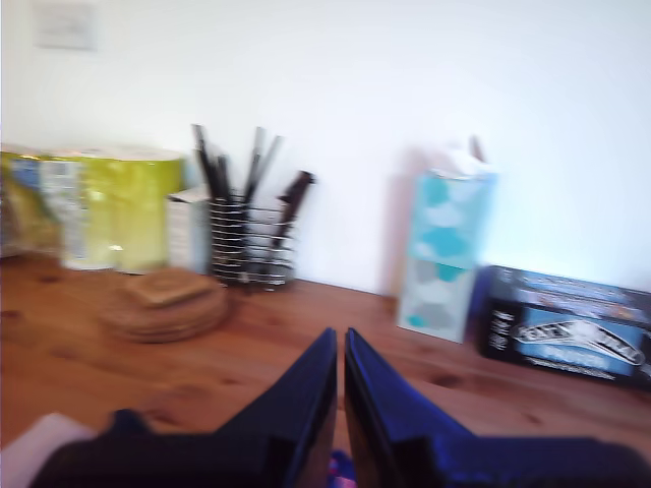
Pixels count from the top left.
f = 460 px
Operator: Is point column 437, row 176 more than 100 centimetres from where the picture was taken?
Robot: nope
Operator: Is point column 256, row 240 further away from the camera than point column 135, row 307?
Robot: yep
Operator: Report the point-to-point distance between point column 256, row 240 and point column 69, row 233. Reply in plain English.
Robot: The vector from point column 256, row 240 to point column 69, row 233 has a length of 33.4 centimetres.
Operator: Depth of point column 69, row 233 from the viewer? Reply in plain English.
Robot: The distance from the camera to point column 69, row 233 is 82.9 centimetres.
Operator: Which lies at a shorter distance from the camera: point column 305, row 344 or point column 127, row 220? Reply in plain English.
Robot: In the comparison between point column 305, row 344 and point column 127, row 220, the closer to the camera is point column 305, row 344.
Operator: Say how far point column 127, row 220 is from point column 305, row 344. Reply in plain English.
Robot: The distance separating point column 127, row 220 and point column 305, row 344 is roughly 40.7 centimetres.
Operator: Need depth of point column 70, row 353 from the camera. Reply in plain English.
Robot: The camera depth at point column 70, row 353 is 60.5 centimetres.
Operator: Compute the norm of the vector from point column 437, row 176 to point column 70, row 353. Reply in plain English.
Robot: Between point column 437, row 176 and point column 70, row 353, the distance is 54.0 centimetres.
